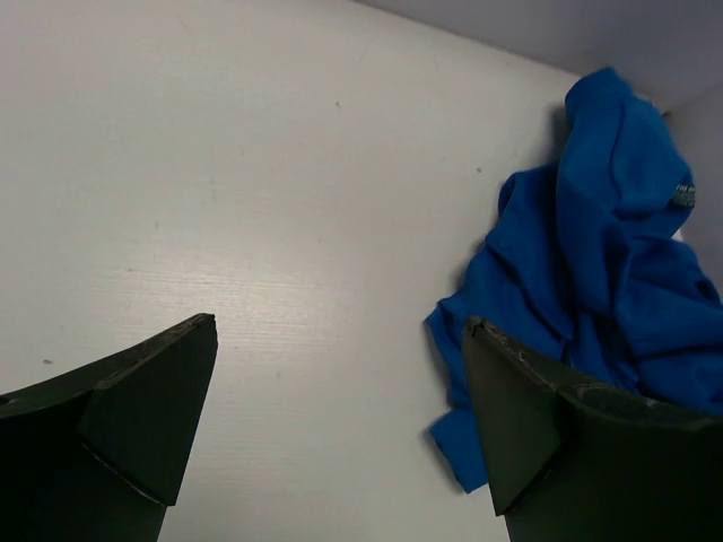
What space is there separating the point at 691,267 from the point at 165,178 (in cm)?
60.2

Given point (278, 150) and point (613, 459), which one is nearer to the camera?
point (613, 459)

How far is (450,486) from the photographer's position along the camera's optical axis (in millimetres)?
470

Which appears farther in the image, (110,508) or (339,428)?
(339,428)

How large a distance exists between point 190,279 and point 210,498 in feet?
0.655

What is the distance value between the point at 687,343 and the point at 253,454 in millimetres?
501

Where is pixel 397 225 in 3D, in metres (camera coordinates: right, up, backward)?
(0.052, 0.059, -0.521)

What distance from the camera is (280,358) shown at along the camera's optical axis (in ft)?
1.440

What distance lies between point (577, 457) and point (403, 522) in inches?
17.06

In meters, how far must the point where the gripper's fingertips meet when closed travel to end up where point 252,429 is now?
0.308

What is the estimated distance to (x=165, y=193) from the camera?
437 millimetres

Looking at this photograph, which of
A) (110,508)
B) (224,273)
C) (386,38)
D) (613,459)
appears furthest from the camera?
(386,38)

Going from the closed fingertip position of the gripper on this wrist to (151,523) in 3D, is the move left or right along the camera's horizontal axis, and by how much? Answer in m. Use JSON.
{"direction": "left", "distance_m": 0.043}

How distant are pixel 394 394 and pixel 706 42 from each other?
0.704m

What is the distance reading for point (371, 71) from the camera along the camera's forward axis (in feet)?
1.846

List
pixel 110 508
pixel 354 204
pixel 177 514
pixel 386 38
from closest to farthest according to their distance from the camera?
pixel 110 508
pixel 177 514
pixel 354 204
pixel 386 38

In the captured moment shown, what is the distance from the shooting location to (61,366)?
37.4 centimetres

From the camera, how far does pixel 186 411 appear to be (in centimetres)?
12.6

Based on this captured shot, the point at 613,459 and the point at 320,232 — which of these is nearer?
the point at 613,459

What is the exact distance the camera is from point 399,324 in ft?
1.612

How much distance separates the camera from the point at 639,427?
0.184 ft

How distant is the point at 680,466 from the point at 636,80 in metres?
0.884

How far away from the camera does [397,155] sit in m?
0.546

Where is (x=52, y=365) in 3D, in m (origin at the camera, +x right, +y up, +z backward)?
(-0.255, -0.076, -0.372)

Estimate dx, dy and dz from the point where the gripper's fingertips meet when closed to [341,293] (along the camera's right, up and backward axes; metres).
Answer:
(-0.007, -0.002, -0.328)

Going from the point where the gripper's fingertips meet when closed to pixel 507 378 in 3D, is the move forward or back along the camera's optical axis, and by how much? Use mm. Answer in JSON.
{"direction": "back", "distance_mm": 46}

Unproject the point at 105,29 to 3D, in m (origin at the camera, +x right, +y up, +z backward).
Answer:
(-0.258, 0.256, -0.458)
